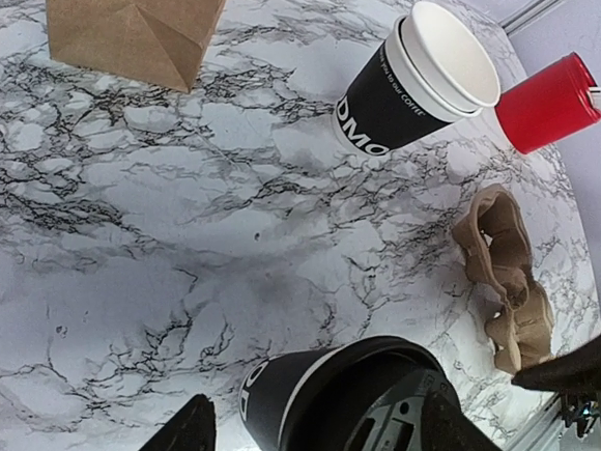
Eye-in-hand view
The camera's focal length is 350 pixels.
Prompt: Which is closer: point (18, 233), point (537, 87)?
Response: point (18, 233)

